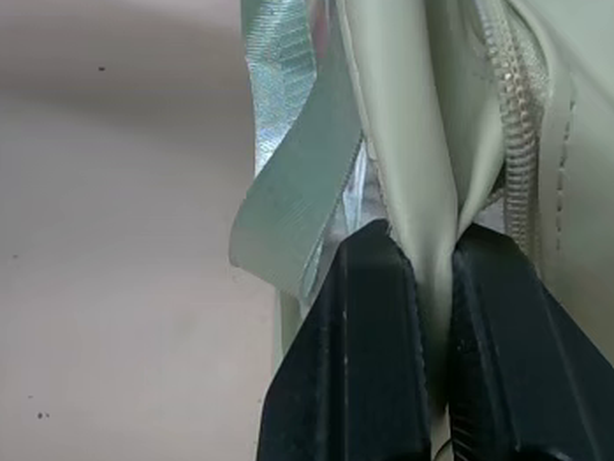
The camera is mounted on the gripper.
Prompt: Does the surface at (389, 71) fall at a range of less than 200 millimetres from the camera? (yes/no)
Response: yes

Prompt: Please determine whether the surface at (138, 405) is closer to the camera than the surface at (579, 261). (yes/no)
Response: no

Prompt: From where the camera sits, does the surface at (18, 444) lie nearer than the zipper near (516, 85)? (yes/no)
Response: no

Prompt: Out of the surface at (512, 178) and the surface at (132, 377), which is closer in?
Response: the surface at (512, 178)

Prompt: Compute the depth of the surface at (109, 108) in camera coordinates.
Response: approximately 290 millimetres

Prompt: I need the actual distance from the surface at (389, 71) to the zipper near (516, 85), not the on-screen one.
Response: approximately 16 millimetres

